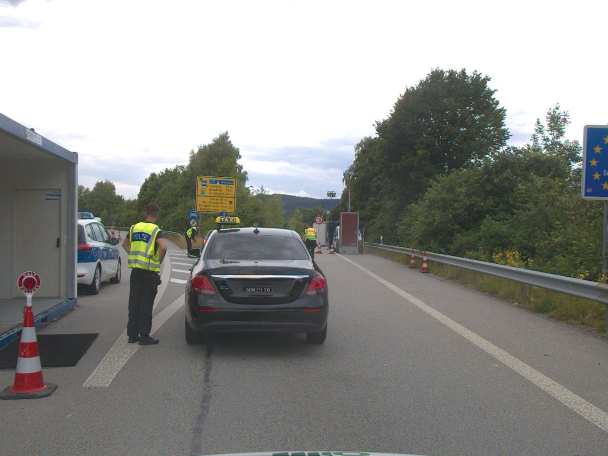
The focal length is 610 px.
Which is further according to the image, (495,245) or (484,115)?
(484,115)

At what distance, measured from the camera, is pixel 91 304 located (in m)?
11.9

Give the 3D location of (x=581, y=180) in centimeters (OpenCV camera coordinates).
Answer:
(588, -96, 1313)

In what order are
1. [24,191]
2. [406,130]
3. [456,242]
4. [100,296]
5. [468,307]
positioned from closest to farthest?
[24,191] < [468,307] < [100,296] < [456,242] < [406,130]

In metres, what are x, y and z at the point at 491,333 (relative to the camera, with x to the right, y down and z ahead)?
(2.79, 1.50, 9.21)

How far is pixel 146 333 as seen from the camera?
771 centimetres

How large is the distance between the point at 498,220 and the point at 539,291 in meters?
6.76

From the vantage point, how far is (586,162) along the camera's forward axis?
43.1ft

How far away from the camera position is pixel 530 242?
746 inches

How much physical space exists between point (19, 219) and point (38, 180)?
0.79 metres

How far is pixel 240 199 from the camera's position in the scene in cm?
6168

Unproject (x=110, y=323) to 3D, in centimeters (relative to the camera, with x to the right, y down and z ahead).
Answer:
(-300, 142, 945)

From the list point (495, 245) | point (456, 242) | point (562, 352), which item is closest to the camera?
point (562, 352)

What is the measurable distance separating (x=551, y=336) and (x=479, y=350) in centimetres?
185

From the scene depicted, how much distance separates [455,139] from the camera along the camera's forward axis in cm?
4008

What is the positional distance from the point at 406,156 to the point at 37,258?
107 ft

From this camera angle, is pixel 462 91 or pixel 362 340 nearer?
pixel 362 340

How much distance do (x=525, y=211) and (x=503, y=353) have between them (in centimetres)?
1608

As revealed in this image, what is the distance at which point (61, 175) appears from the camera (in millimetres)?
11567

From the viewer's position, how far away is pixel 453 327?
9.68 metres

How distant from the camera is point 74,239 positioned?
1139 cm

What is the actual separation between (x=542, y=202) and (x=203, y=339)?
63.3 ft

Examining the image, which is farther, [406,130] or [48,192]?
[406,130]
